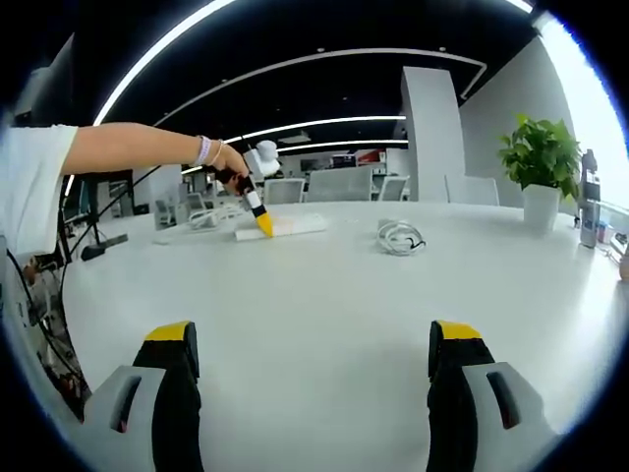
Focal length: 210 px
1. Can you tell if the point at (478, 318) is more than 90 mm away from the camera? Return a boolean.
true
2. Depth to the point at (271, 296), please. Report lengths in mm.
around 194 mm
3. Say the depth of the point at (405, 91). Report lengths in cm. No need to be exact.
around 234 cm
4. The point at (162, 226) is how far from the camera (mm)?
around 3548 mm
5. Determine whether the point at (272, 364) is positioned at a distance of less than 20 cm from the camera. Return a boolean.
true
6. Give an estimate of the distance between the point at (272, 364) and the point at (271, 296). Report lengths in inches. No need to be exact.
around 4 in
